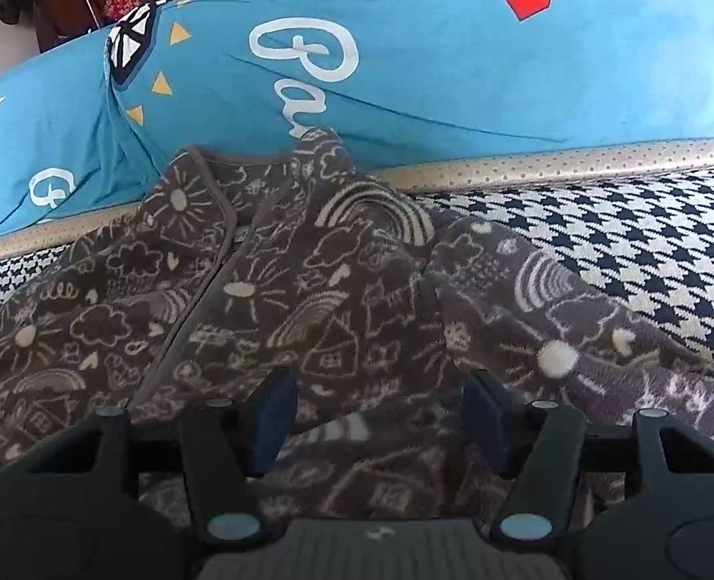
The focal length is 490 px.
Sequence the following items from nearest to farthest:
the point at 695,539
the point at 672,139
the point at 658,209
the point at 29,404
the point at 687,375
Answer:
the point at 695,539 → the point at 687,375 → the point at 29,404 → the point at 658,209 → the point at 672,139

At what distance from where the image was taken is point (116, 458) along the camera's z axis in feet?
0.229

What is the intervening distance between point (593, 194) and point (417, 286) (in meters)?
0.178

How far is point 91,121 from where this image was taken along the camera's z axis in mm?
394

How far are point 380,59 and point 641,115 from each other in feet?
0.696

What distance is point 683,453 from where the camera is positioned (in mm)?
68

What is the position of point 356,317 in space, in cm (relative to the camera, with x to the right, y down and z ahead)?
(0.0, 1.4, 25.2)

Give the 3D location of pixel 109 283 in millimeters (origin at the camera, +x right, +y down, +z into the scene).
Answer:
(-174, -3, 320)

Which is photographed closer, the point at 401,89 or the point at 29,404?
the point at 29,404

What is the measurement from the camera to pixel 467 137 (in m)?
0.363

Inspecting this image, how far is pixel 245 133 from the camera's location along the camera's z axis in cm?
38.6

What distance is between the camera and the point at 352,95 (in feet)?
1.177

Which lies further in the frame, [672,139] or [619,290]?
[672,139]

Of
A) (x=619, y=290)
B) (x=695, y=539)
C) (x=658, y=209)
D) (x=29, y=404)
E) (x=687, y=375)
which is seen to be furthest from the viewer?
(x=658, y=209)

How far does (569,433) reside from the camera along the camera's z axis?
0.078 metres

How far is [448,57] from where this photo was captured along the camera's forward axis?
1.109 ft

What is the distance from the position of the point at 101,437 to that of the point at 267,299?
0.709 ft

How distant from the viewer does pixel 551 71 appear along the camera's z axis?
12.98 inches

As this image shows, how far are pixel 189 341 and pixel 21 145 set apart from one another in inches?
14.21

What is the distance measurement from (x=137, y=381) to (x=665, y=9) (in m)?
0.448

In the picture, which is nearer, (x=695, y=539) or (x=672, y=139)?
(x=695, y=539)

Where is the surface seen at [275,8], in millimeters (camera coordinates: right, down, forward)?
(-67, -219, 341)

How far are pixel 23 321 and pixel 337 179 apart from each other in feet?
0.842
